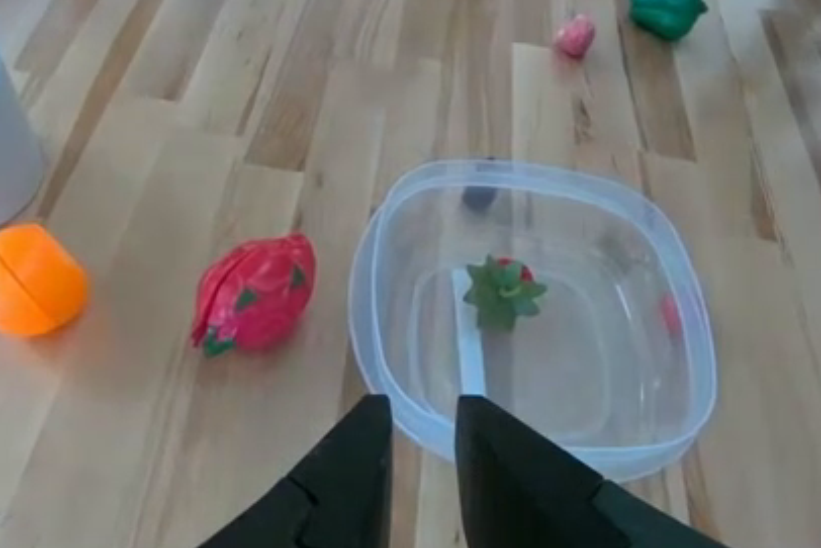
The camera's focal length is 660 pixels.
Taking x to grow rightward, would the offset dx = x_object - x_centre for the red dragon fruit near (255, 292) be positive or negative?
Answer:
negative
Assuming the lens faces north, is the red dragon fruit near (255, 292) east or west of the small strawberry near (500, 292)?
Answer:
west
